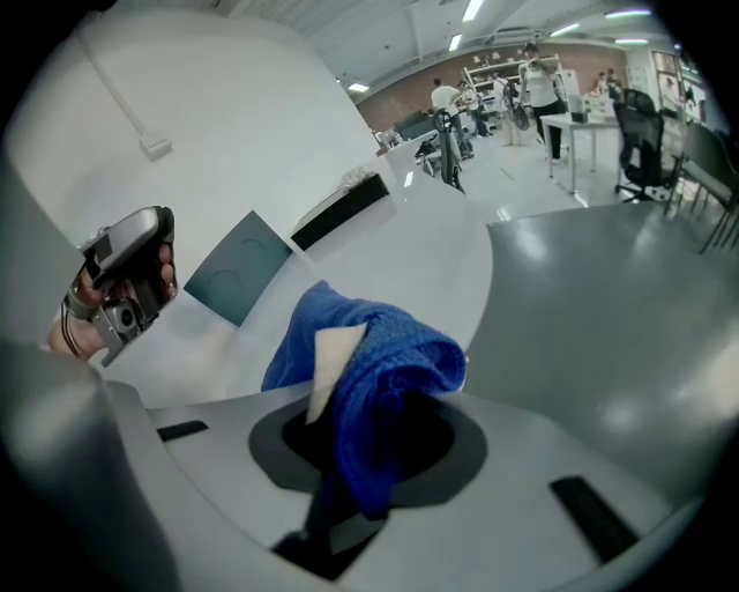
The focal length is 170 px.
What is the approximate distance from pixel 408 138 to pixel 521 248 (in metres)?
3.303

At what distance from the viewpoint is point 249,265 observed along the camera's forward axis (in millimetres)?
364

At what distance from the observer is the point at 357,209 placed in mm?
355

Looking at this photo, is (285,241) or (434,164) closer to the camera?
(285,241)

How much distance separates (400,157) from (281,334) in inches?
27.48

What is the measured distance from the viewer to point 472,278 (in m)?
0.132

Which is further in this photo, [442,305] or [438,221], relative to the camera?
[438,221]

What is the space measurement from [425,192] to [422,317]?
237 millimetres

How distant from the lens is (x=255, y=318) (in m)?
0.325

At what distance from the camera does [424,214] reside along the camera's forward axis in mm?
228

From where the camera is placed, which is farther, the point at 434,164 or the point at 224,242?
the point at 434,164

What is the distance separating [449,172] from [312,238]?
3.975ft

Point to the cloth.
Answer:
(387, 346)

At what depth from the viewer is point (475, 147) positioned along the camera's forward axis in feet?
9.222

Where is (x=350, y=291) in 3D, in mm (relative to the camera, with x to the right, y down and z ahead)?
(-24, -1, 212)

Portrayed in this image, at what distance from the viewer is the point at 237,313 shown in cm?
34.3

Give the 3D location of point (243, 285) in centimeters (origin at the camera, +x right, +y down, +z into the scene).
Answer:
(-29.4, -1.8, 35.3)

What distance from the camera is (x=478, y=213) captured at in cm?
17.2
